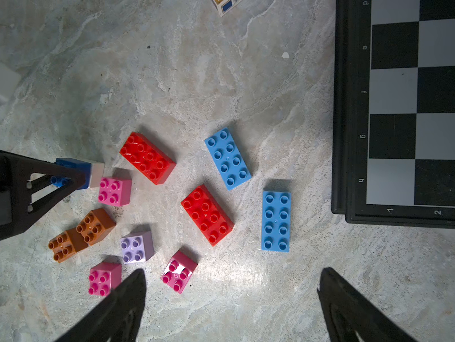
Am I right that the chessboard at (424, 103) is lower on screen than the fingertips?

No.

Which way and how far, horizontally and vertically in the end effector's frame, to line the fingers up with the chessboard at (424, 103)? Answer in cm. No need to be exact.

It's 18 cm right and 6 cm up in the gripper's frame.

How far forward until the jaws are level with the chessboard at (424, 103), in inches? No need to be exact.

Looks like 5 in.

